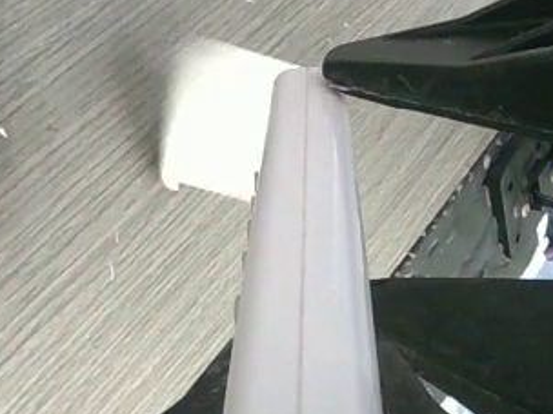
Q1. How much farther than the spot at pixel x=293, y=358 is the spot at pixel x=482, y=226 from the camera?
a: 220 millimetres
b: 133 millimetres
c: 364 millimetres
d: 602 millimetres
A1. c

Q2. How much farther than the spot at pixel x=421, y=285 is the spot at pixel x=168, y=6 from the camera?
a: 61 millimetres
b: 113 millimetres
c: 212 millimetres
d: 395 millimetres
A2. a

Q3. How much farther than the spot at pixel x=499, y=340 is the spot at pixel x=381, y=182 from the camera?
a: 332 millimetres
b: 197 millimetres
A3. b

Q4. What's the camera's distance to the spot at pixel x=106, y=13?
a: 784 millimetres
b: 224 millimetres
c: 419 millimetres
d: 120 millimetres
A4. b

Q5. Between the spot at pixel x=293, y=358 and the spot at pixel x=482, y=226, what's the distance?
a: 154 millimetres
b: 242 millimetres
c: 382 millimetres
d: 97 millimetres
A5. c

Q6. Could you work out the distance between the spot at pixel x=106, y=13 and the spot at pixel x=421, y=285?
a: 117 millimetres
b: 177 millimetres
A6. a

